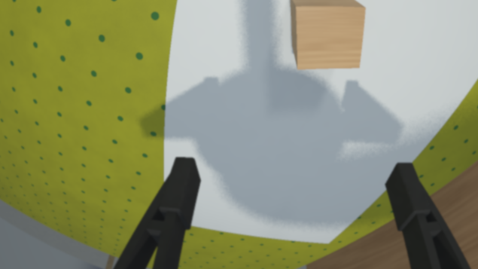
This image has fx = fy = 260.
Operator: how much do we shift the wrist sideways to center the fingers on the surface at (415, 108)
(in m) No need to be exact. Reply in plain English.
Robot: The arm's lateral step to align the jaws with the surface at (415, 108) is 0.11 m right.
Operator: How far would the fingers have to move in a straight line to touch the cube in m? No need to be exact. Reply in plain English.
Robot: The cube lies roughly 0.07 m from the fingertips.
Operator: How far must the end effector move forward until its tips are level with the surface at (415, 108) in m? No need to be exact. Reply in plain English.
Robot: Ignoring sideways offset, the surface at (415, 108) is ahead of the fingertips along the gripper's axis by 0.10 m.
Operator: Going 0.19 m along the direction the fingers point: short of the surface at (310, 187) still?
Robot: no
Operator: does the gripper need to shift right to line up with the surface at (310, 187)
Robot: yes
